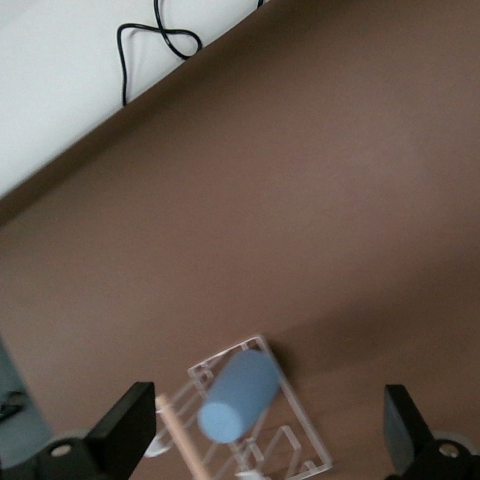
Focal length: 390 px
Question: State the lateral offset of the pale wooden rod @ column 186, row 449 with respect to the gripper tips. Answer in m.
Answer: left 0.114 m

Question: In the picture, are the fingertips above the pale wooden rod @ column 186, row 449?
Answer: yes

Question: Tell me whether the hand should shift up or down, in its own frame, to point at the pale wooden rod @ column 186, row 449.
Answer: down

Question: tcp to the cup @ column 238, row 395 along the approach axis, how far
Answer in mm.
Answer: 286 mm

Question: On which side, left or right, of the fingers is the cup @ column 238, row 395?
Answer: left

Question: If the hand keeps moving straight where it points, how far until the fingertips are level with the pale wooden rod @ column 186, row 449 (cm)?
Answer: 25.3 cm

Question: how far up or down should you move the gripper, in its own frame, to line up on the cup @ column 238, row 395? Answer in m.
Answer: down 0.144 m

